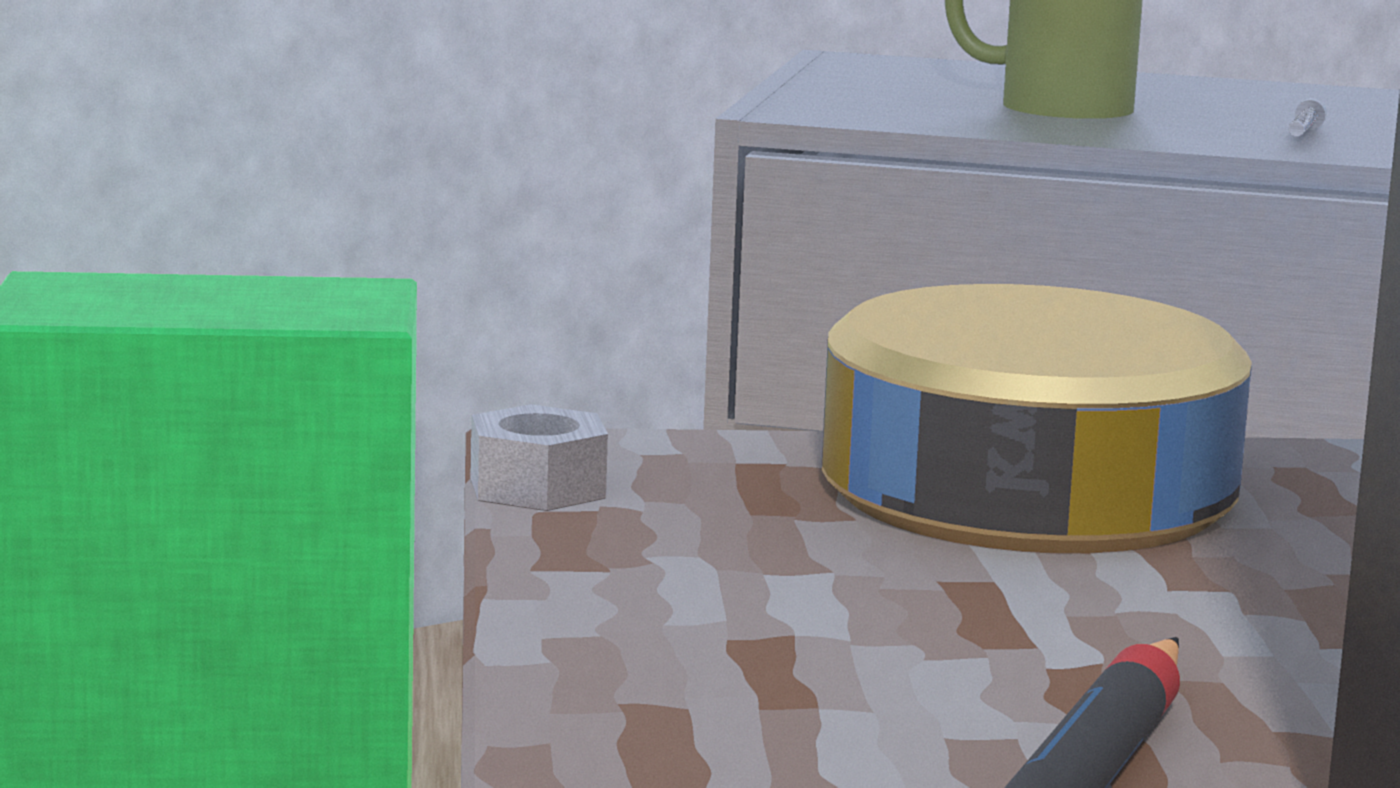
Which sits closer to the camera, the surface at (561, 529) or the surface at (547, 76), in this frame?

The surface at (561, 529).

Compute the depth of the nut located at (538, 457) in camera coordinates. Answer in m.

Roughly 0.56 metres.

Distance of the can located at (1035, 417) from the lens? Answer in m.

Roughly 0.53 metres.

The surface at (1235, 151) vs the surface at (226, 246): is the first one farther from the camera?

No.

Depth to the surface at (161, 81), please. Answer in m.

Roughly 2.60 metres.

how about the surface at (1073, 282), is it farther than 0.82 metres from the camera

Yes.

Give me the depth of the surface at (972, 435). Answer in m.

Roughly 0.54 metres.

